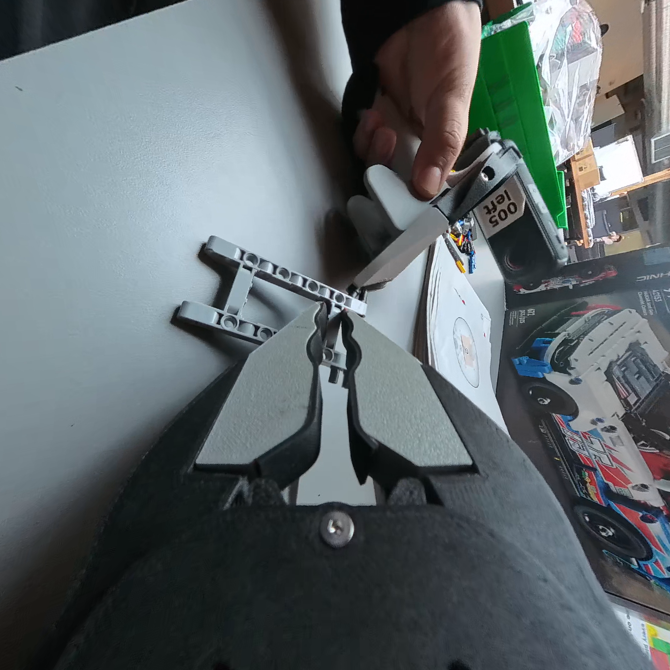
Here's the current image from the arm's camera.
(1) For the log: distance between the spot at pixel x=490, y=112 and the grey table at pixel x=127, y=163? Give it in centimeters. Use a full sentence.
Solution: The 3D distance between the spot at pixel x=490, y=112 and the grey table at pixel x=127, y=163 comes to 47.1cm.
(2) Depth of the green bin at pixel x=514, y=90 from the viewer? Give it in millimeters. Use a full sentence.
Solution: From the lens, the green bin at pixel x=514, y=90 is about 360mm away.
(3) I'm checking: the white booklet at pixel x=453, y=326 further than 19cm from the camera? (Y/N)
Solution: Y
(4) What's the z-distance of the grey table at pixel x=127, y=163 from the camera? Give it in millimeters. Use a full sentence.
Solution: The z-distance from the camera to the grey table at pixel x=127, y=163 is 110mm.
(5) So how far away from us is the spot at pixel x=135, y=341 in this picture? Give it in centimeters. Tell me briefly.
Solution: The spot at pixel x=135, y=341 is at a depth of 10.5cm.
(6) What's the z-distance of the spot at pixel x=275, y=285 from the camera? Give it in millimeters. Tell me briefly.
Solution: The depth of the spot at pixel x=275, y=285 is 155mm.
